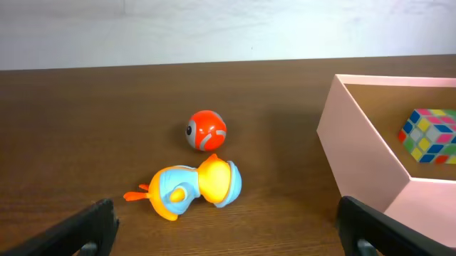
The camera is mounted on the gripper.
> Pulling a string tight with the red ball as the anchor and the colourful cube at column 428, row 131 as the far end, which way does it stretch in the image, left or right?
Right
> Suppose the colourful cube at column 428, row 131 is dragged straight away from the red ball. Which way does it move in the camera's view, right or left?
Right
